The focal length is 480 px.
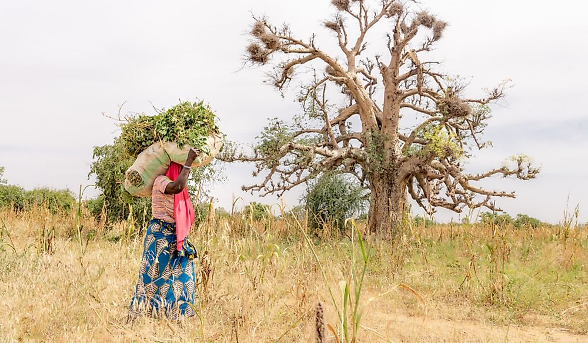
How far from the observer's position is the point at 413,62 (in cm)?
1347

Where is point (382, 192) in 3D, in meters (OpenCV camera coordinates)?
(2.45, 0.59, 13.16)

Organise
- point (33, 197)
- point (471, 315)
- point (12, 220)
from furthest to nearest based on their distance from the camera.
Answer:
point (33, 197), point (12, 220), point (471, 315)

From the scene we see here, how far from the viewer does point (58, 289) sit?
5125mm

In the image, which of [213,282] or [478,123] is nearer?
[213,282]

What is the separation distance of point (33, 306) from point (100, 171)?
6.02 meters

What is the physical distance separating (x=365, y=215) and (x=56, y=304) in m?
9.53

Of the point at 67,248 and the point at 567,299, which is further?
the point at 67,248

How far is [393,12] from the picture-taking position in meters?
14.8

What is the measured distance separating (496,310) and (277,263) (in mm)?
2653

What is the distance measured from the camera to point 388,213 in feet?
42.7

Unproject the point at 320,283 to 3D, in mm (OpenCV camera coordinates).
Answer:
(312, 1334, 5672)

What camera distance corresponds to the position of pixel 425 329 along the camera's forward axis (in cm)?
461

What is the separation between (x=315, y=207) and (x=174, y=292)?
7497mm

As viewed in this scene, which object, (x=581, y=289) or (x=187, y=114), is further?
(x=581, y=289)

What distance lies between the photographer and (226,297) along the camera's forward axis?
15.9 feet

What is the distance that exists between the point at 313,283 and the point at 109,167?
6.73 metres

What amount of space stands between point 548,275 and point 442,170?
5.61 meters

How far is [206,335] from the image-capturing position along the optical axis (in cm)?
376

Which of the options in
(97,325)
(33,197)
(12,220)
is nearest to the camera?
(97,325)

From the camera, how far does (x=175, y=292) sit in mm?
4316

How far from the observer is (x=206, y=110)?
15.4ft

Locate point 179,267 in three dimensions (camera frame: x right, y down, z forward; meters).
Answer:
(-1.07, 0.89, 4.41)
